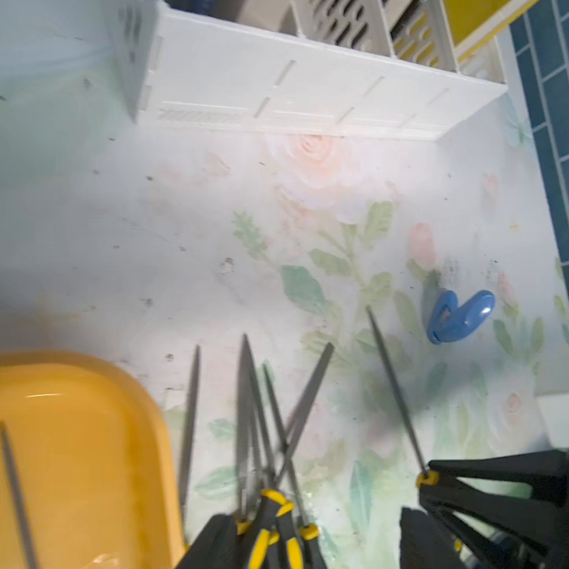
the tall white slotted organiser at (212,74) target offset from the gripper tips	Left 6.3 cm, up 10.9 cm, forward 19.3 cm.
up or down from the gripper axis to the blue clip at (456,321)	Down.
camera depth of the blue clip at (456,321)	36.2 cm.
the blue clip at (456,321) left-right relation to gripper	Right.
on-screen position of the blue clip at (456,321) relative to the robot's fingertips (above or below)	Above.
